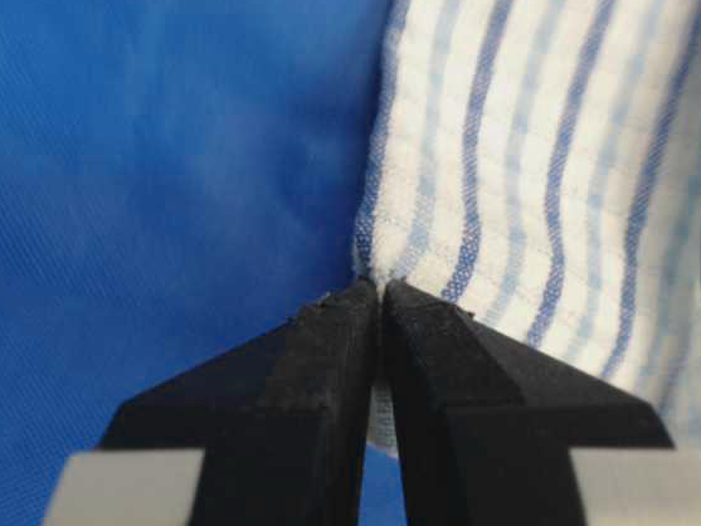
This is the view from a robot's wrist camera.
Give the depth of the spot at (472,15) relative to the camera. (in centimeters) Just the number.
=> 21.7
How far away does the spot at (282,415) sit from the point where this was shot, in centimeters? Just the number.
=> 7.7
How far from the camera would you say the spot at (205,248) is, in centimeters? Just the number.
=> 21.2
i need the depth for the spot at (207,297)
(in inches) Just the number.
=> 8.3
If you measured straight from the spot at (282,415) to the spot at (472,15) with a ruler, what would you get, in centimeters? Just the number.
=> 16.6
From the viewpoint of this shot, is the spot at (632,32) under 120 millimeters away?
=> nope
